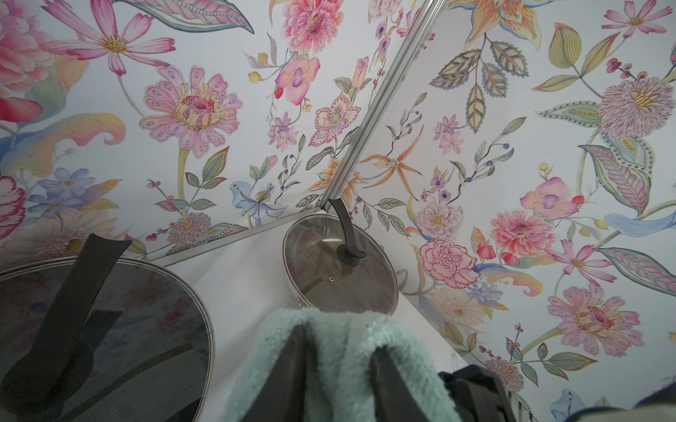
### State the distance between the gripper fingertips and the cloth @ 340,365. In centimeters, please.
approx. 1.0cm

